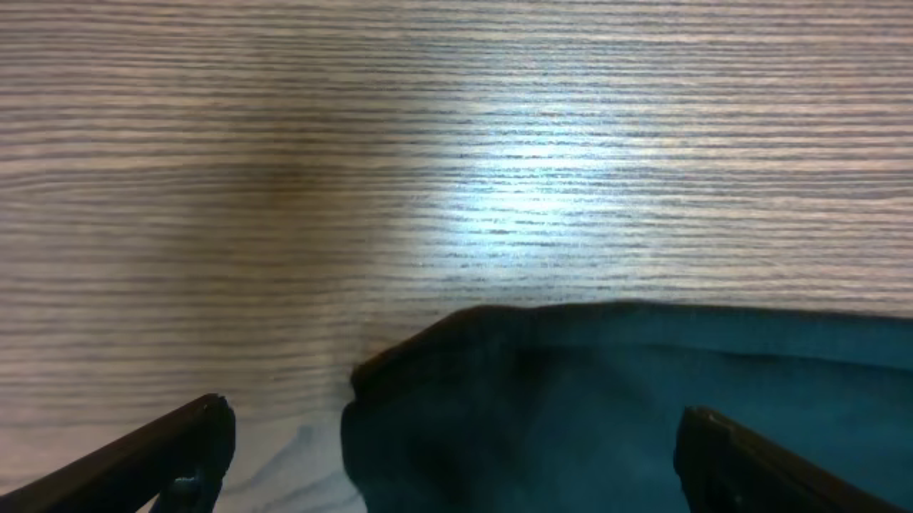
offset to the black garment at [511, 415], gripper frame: right by 2.0 cm, down by 5.2 cm, forward by 5.3 cm
